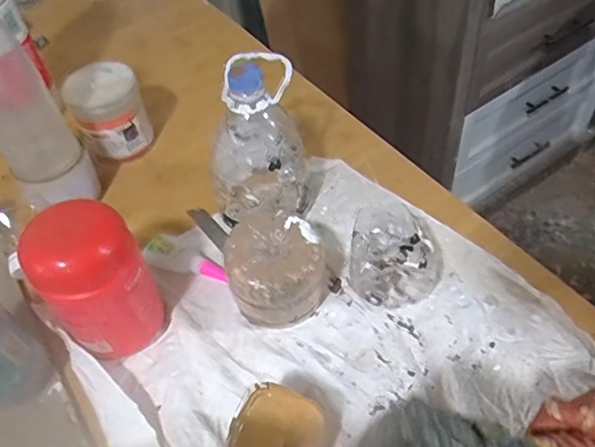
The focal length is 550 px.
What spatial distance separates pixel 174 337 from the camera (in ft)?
1.646

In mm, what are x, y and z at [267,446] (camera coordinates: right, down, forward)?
(-21, 160, 394)

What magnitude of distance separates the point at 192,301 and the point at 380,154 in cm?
27.6

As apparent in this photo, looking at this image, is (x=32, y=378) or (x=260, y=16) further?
(x=260, y=16)

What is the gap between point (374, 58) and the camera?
1.376 m

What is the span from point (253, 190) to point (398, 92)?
3.183ft

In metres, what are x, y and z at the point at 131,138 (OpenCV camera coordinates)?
(-0.195, -0.100, 0.645)

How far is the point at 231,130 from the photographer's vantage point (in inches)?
19.83

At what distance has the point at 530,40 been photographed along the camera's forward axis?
120.9 cm

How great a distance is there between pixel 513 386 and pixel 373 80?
3.585 feet

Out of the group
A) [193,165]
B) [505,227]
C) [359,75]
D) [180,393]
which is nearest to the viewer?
[180,393]

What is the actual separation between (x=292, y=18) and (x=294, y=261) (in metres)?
1.089

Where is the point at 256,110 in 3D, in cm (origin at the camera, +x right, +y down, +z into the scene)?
(-3.7, -10.2, 49.7)

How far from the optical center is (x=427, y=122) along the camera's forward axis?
4.239 feet

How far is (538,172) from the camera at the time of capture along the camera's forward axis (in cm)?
161.6

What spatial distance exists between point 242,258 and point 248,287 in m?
0.028

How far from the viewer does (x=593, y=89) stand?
150.0 centimetres

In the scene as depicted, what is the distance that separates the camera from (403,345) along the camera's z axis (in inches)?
19.15

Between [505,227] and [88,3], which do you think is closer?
[88,3]

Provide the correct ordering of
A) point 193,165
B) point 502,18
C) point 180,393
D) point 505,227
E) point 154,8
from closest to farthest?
point 180,393
point 193,165
point 154,8
point 502,18
point 505,227

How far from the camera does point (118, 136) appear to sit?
637 millimetres

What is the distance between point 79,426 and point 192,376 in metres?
0.099
